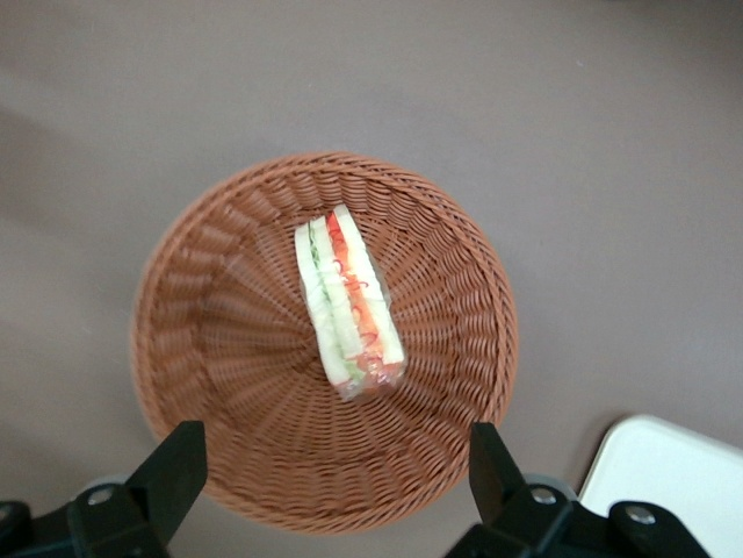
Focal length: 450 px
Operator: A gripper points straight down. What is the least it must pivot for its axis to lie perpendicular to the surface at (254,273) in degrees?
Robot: 0 degrees
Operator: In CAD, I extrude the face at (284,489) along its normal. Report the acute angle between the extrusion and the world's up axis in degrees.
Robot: 57 degrees
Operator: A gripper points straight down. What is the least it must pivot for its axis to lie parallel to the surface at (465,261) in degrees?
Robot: 24 degrees
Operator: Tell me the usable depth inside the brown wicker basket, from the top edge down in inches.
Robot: 2 in
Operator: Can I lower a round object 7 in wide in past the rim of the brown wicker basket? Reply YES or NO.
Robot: YES
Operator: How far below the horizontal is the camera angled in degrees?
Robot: 87 degrees
